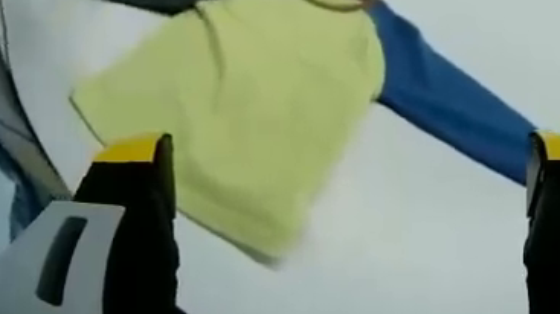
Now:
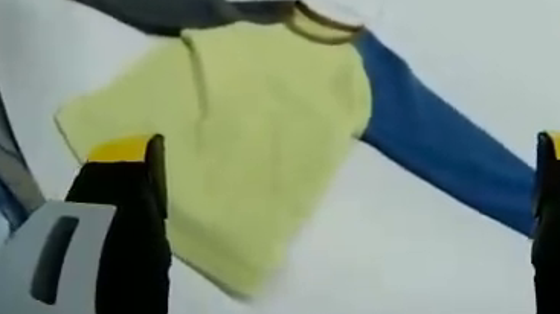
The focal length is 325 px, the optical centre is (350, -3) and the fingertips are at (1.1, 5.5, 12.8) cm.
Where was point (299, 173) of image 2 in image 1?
[318, 134]
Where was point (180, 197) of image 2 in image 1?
[200, 159]
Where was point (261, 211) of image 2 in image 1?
[281, 172]
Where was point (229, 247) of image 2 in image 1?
[250, 209]
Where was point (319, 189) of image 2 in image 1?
[340, 150]
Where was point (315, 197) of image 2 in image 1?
[334, 159]
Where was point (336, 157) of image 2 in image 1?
[353, 120]
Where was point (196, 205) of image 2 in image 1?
[216, 167]
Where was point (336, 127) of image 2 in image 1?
[352, 91]
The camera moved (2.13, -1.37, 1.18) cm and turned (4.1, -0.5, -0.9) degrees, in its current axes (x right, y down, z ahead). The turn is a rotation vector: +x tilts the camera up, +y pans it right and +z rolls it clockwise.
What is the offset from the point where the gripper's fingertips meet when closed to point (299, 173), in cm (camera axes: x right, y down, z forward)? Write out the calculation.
Same point in image 1: (318, 134)
Lens distortion: too large to triangulate
Estimated depth ≈ 28.6 cm
Right of the camera ≈ -5.0 cm
Down from the camera ≈ 17.5 cm
Offset = (right, down, depth) − fingertips = (-5.0, 17.5, 28.6) − (1.1, 5.5, 12.8) = (-6.1, 12.0, 15.8) cm
Would the fingertips close on that exact spot? no
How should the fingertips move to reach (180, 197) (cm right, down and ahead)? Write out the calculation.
Same point in image 1: (200, 159)
Lens distortion: too large to triangulate
Estimated depth ≈ 22.6 cm
Right of the camera ≈ -15.6 cm
Down from the camera ≈ 18.5 cm
Offset = (right, down, depth) − fingertips = (-15.6, 18.5, 22.6) − (1.1, 5.5, 12.8) = (-16.7, 13.0, 9.8) cm
Would the fingertips close on that exact spot? no
